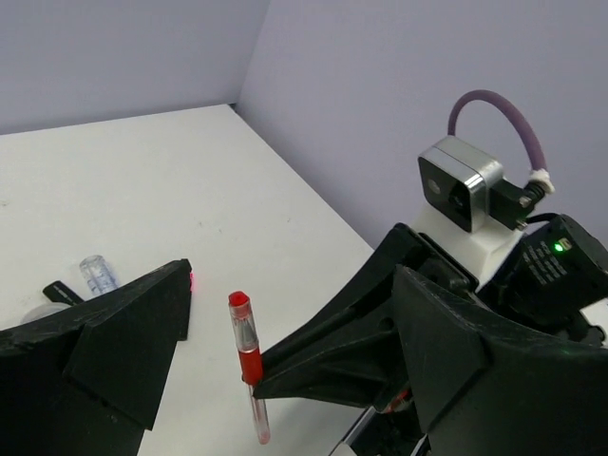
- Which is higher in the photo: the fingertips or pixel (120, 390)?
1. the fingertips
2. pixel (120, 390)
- 1
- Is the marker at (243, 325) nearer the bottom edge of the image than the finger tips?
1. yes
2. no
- 1
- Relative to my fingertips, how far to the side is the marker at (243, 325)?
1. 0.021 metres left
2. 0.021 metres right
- 1
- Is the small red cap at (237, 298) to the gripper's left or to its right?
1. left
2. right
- 1
